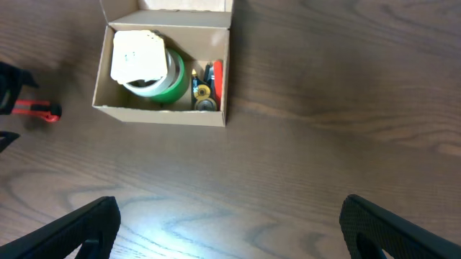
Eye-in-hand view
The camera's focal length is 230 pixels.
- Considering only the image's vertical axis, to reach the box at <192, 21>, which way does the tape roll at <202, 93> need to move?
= up
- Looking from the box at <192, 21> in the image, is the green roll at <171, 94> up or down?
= down
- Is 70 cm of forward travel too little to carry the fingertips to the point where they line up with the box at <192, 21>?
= No.
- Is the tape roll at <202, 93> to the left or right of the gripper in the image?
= left
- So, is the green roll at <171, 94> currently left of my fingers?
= Yes.
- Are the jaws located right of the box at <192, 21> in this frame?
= Yes.
